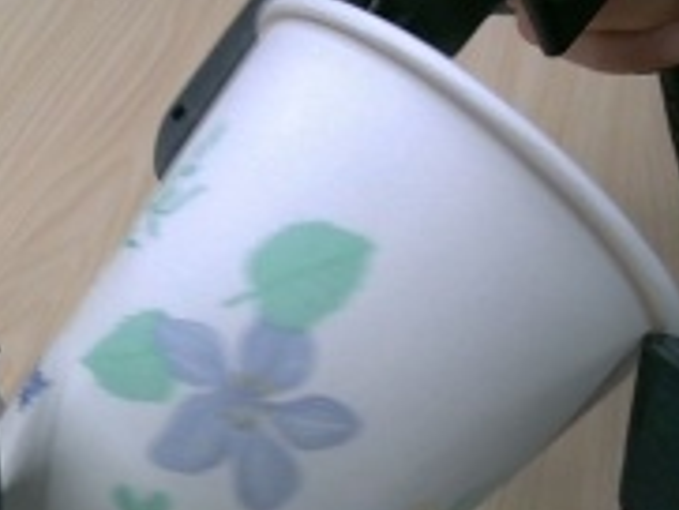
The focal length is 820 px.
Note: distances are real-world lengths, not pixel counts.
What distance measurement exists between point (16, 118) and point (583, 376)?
372mm

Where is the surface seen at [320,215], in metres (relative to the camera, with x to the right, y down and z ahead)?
(-0.003, -0.005, 0.102)

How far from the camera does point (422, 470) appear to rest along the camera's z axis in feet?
0.351

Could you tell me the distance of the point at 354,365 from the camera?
10.2 cm

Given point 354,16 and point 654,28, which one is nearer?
point 354,16

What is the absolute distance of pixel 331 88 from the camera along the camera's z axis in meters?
0.097

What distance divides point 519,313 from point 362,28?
1.57 inches

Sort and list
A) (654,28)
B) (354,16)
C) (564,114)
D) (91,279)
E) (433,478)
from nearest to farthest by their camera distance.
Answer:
(354,16), (433,478), (654,28), (91,279), (564,114)

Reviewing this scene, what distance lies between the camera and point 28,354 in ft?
0.945

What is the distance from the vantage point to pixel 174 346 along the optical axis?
0.105 meters

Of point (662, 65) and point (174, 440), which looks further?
point (662, 65)

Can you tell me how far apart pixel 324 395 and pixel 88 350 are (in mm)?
35

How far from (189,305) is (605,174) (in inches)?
11.15

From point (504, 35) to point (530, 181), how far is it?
0.361m

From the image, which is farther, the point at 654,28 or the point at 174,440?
the point at 654,28

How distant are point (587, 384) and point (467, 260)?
0.79 inches

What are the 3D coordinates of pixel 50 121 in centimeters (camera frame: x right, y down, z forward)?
(-14.5, -6.7, 40.0)

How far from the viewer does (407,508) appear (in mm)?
109

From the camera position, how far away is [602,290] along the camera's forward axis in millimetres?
97

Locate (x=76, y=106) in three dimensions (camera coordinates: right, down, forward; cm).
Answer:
(-13.5, -7.6, 41.0)

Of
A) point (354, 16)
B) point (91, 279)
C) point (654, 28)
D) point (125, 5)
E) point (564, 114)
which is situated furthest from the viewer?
point (125, 5)

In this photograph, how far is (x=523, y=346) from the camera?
10.5cm

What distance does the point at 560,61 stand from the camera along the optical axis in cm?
42.1
